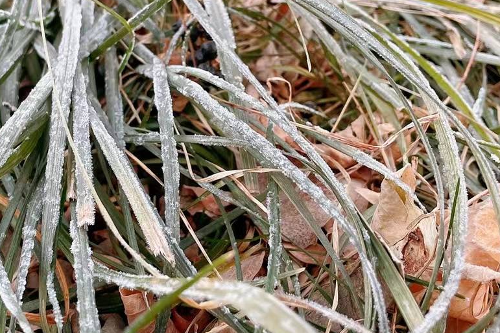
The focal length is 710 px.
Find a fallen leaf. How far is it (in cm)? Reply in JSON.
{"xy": [404, 223], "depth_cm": 23.6}
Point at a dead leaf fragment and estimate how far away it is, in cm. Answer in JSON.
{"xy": [484, 255], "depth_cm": 23.0}
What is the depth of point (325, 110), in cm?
30.9
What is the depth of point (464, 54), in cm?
31.5
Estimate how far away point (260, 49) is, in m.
0.328
